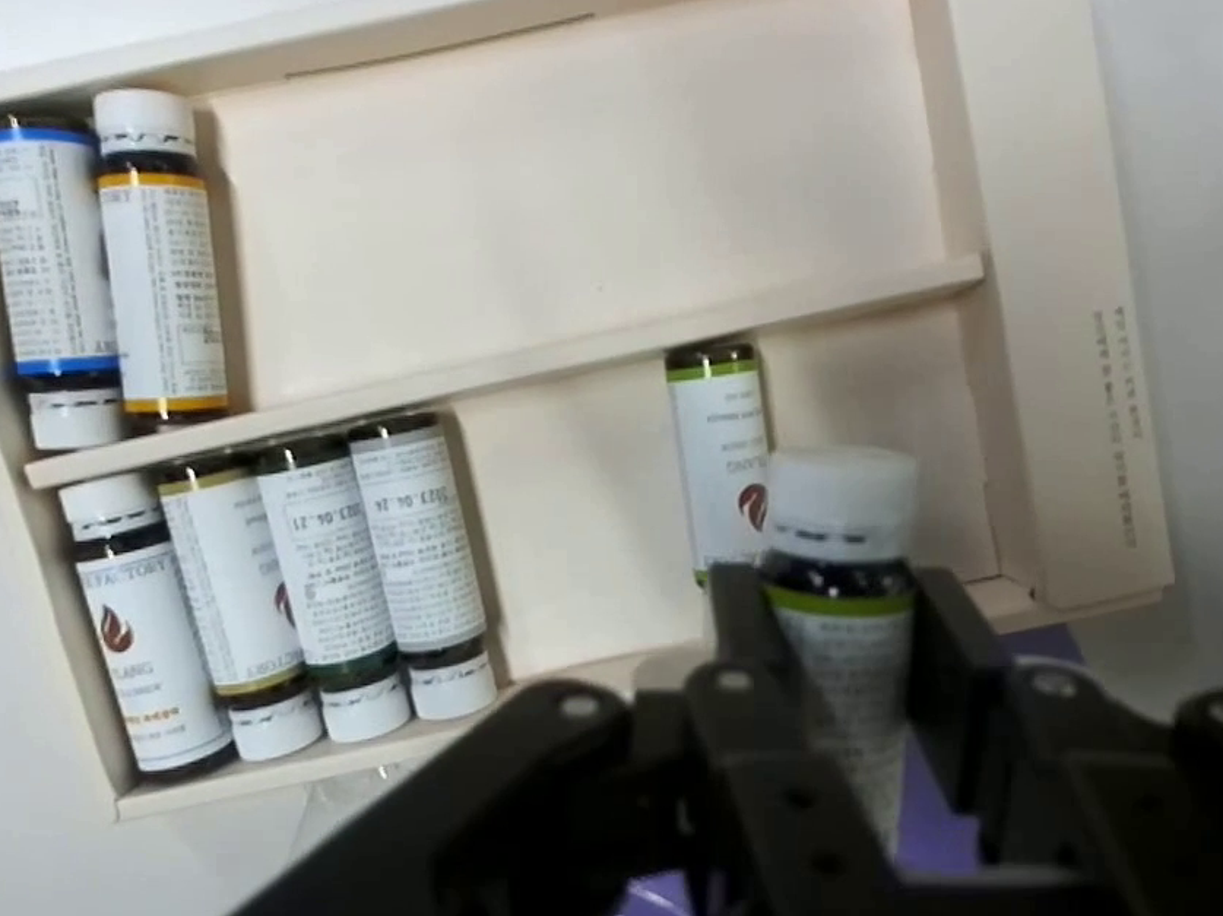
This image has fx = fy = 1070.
Operator: From the image, estimate how long the emblem-marked bottle near (35, 146) really is.
Robot: 79 millimetres
Operator: To grasp the emblem-marked bottle near (35, 146), what opening width is needed?
Robot: 24 millimetres
